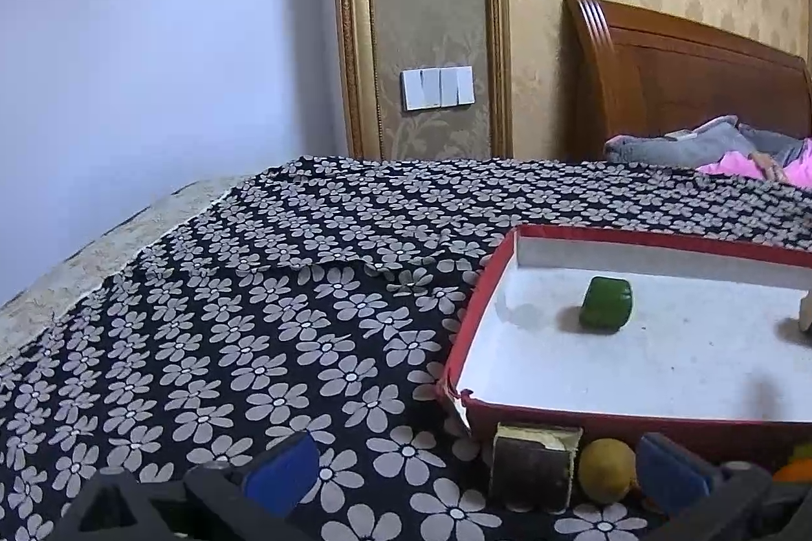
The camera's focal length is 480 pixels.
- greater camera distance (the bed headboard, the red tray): bed headboard
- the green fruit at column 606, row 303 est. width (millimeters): 32
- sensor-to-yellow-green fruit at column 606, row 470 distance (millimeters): 189
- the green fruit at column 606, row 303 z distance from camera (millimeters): 291
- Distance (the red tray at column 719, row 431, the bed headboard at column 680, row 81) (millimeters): 1470
